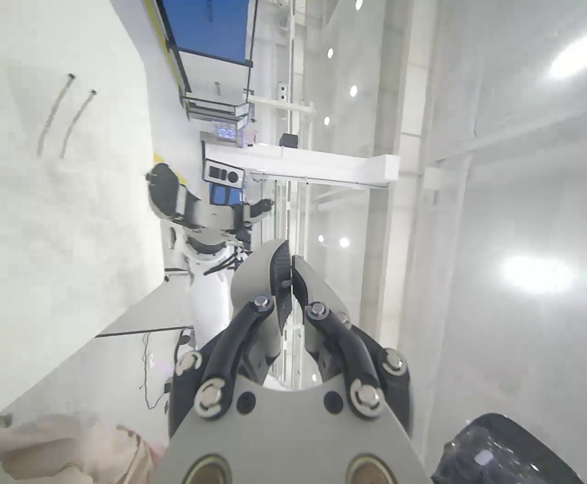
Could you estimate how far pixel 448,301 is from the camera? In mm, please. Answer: About 2617 mm.
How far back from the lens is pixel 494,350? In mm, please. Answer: About 2174 mm.
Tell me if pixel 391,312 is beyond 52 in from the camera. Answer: Yes.
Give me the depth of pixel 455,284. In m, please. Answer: About 2.546 m.
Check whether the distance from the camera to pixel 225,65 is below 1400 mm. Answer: No.
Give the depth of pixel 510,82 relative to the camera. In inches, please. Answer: About 77.6 in.
